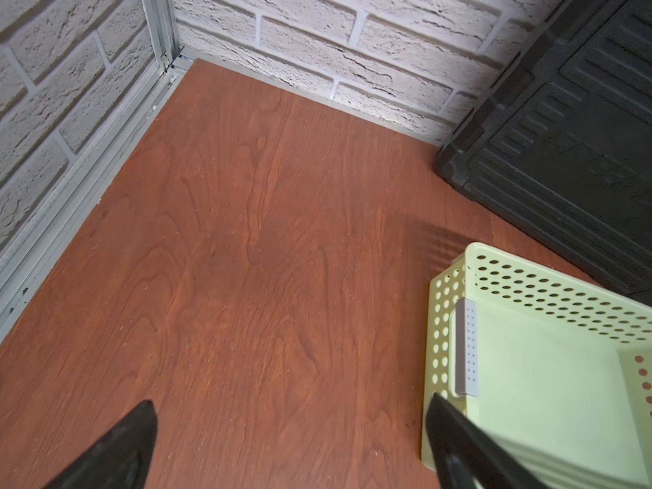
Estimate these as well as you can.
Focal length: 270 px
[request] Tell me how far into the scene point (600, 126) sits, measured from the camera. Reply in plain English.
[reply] It's roughly 32 cm from the lens.
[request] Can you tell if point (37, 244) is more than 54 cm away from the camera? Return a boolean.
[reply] false
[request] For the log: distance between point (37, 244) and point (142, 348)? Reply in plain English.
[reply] Somewhere around 18 cm.
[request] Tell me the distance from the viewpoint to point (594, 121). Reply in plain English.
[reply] Point (594, 121) sits about 32 cm away.
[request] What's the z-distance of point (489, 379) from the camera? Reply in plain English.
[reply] Point (489, 379) sits about 34 cm away.
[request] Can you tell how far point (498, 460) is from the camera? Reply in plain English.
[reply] Maybe 7 cm.
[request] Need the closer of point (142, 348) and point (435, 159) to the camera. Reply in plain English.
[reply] That would be point (142, 348).
